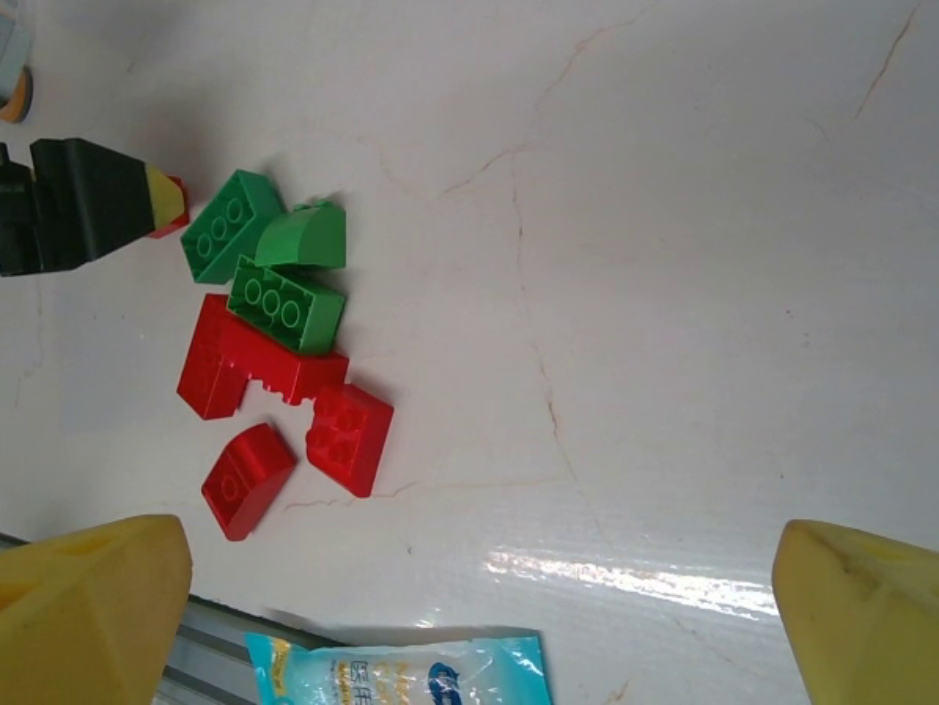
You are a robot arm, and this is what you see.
Which side edge of the image is the green lego at column 307, row 236 close to, right or left?
a. left
b. right
=> a
If something struck the glossy hollow green brick at column 227, row 232 on its right as seen in the photo, would the glossy hollow green brick at column 227, row 232 move toward the middle or the edge of the frame?
a. the middle
b. the edge
=> b
If you ran np.flipud on the photo, which side would the green lego at column 307, row 236 appear on, left or right?
a. right
b. left
=> b
